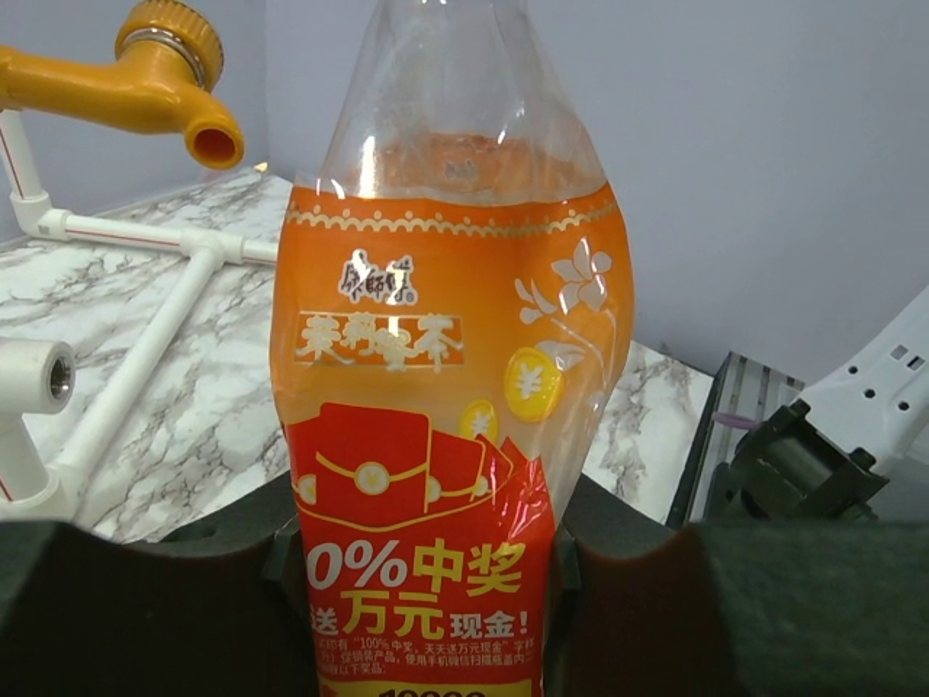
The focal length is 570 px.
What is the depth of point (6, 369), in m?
0.269
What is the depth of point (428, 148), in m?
0.082
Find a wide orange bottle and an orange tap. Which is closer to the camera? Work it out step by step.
Wide orange bottle: pixel (453, 330), depth ≈ 7.4 cm
Orange tap: pixel (163, 76), depth ≈ 21.1 cm
Compare the depths: 7.4 < 21.1
Closer: wide orange bottle
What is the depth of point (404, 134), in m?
0.083
